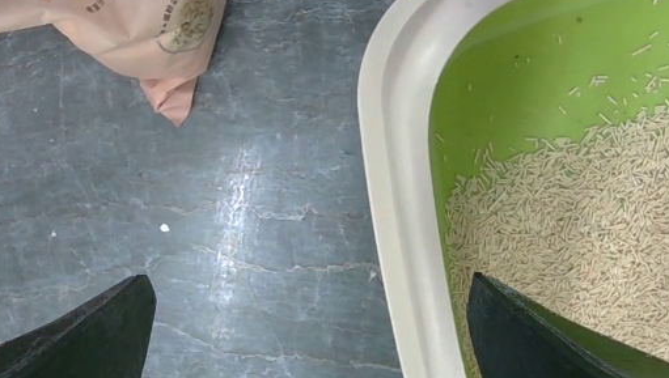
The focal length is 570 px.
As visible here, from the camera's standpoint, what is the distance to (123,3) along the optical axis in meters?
0.298

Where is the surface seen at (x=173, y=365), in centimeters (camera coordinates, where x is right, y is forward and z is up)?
(-12.6, 43.0, -13.9)

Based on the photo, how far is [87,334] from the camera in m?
0.104

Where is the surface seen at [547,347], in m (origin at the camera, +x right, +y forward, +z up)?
(0.037, 0.098, -0.028)

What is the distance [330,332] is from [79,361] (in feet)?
1.021

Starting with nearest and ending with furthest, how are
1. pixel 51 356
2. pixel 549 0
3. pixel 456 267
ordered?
pixel 51 356, pixel 549 0, pixel 456 267

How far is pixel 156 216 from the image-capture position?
0.417 metres

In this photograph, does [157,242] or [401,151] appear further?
[157,242]

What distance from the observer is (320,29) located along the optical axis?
0.376 metres

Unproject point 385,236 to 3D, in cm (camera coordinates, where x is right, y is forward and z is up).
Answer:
(2.7, 29.7, -2.5)

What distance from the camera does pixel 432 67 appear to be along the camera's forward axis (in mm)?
215

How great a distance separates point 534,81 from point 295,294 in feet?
0.696

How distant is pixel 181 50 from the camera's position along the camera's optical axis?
13.62 inches

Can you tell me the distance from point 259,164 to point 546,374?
0.315 metres

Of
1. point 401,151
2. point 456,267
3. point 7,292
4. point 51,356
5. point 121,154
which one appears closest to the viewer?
point 51,356

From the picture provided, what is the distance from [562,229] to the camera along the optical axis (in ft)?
1.159

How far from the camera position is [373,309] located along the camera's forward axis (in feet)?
1.283

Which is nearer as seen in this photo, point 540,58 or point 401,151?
point 401,151

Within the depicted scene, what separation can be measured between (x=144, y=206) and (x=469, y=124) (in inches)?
9.46

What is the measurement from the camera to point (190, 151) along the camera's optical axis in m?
0.405

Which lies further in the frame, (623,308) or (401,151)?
(623,308)

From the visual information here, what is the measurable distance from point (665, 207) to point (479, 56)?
14.2cm

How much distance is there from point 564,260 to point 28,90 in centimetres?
40.4
